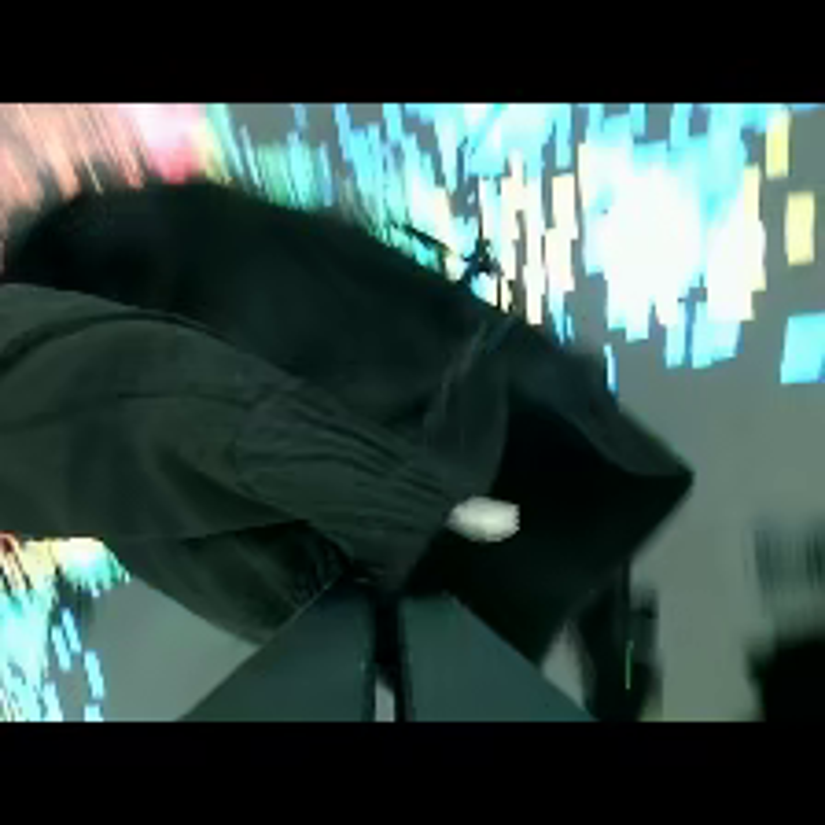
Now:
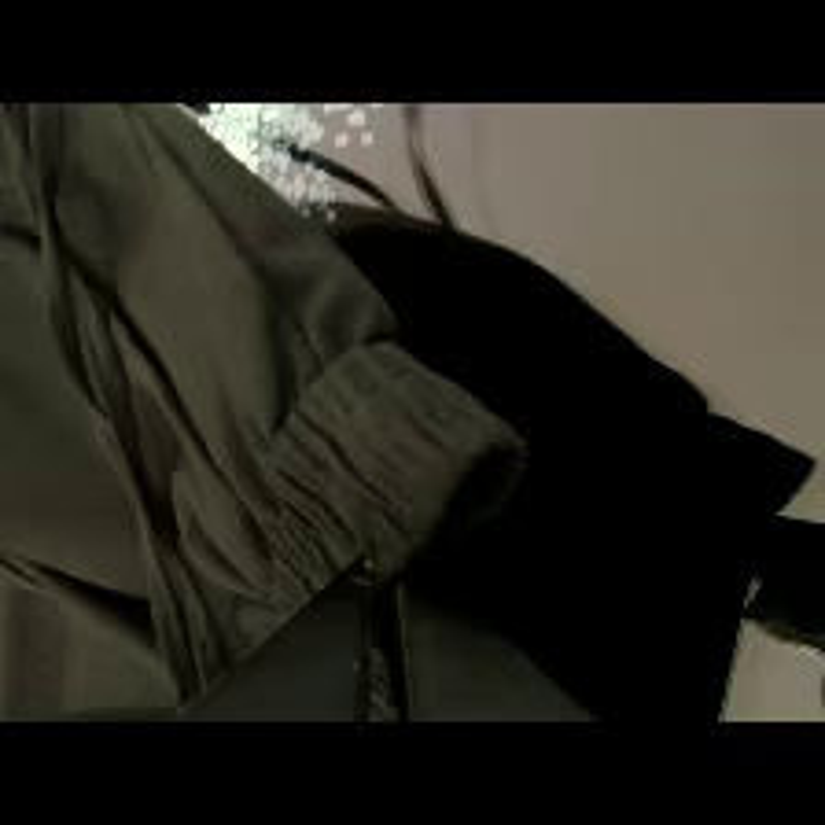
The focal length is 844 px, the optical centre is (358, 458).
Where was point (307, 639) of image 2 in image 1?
on the gripper
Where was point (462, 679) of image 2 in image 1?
on the gripper
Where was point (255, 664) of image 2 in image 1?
on the gripper
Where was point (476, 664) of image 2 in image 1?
on the gripper
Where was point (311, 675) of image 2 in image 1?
on the gripper
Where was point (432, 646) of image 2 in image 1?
on the gripper
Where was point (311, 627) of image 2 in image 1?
on the gripper
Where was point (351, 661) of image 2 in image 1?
on the gripper
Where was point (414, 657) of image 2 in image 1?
on the gripper
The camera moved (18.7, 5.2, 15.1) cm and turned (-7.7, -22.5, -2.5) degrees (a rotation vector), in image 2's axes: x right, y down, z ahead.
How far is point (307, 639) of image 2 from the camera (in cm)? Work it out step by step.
Same point in image 1: it moves with the camera, so can't triangulate
Depth ≈ 12.3 cm
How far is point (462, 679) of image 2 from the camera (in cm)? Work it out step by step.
Same point in image 1: it moves with the camera, so can't triangulate
Depth ≈ 11.2 cm
